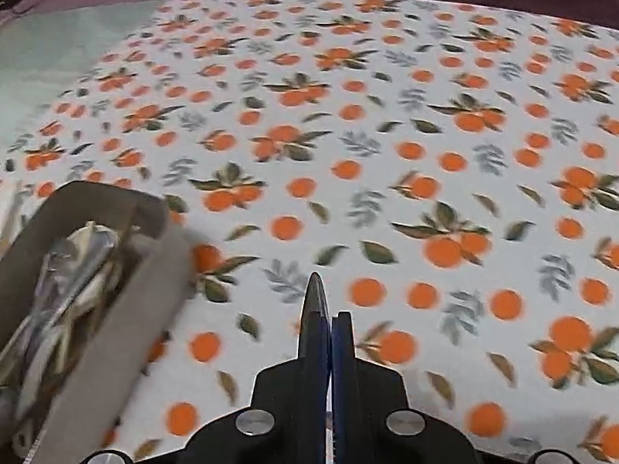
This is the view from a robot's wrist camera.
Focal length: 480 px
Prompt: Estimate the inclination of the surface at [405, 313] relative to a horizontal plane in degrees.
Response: 0°

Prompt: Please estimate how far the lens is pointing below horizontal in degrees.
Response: 50°

